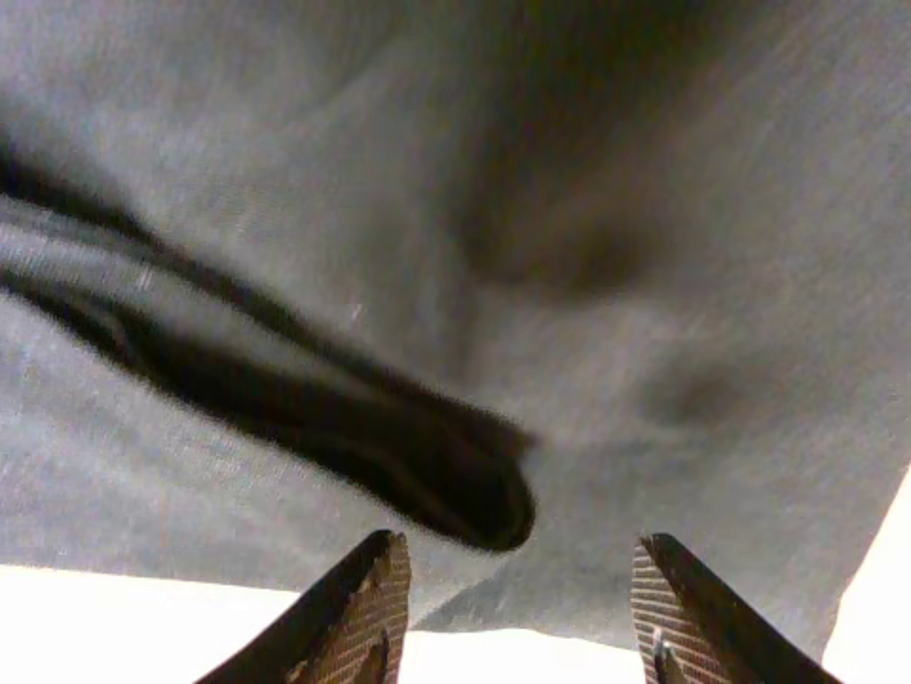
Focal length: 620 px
Could you estimate how far the black cloth at <627, 221> is from the fingertips of the gripper, in inches? Leave out the unit.
2.6
